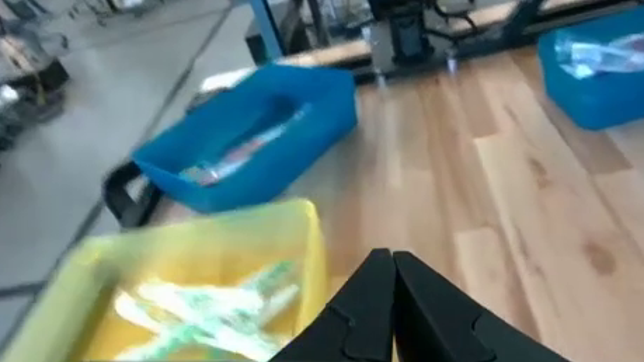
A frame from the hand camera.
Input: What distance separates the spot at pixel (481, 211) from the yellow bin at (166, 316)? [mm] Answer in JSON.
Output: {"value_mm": 311}
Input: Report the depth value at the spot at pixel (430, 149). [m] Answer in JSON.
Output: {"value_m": 0.531}
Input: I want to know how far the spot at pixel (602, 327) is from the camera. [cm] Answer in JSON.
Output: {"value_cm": 30.2}
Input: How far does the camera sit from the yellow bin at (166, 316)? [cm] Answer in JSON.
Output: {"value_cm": 41.9}
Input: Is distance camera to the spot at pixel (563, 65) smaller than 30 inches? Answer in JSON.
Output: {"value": true}
